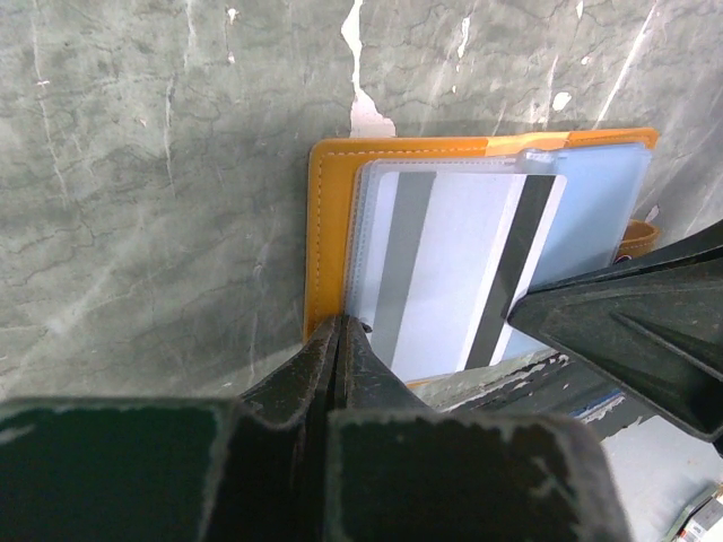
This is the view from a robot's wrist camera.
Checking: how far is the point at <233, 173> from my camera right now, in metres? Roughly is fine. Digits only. 0.12
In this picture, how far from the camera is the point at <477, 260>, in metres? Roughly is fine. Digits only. 0.16
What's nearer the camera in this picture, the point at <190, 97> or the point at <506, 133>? point at <190, 97>
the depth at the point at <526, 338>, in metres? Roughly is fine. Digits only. 0.19
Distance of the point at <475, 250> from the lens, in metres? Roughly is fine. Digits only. 0.15
